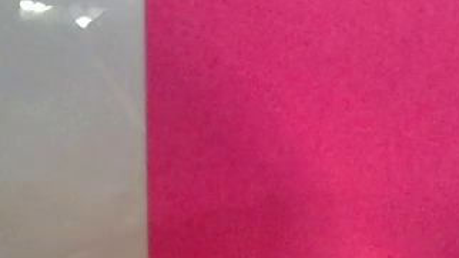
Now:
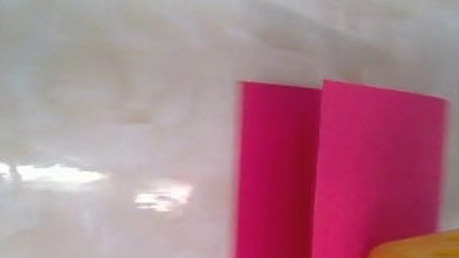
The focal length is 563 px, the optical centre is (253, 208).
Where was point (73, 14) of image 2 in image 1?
out of view
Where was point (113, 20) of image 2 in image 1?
out of view
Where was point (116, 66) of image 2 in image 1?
out of view
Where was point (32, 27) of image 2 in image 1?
out of view
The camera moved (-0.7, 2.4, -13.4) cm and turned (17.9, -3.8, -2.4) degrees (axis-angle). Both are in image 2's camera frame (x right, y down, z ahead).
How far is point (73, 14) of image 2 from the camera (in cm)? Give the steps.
Same point in image 1: out of view, so can't triangulate
Depth ~ 16.3 cm
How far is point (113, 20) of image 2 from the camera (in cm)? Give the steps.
Same point in image 1: out of view, so can't triangulate
Depth ~ 16.9 cm
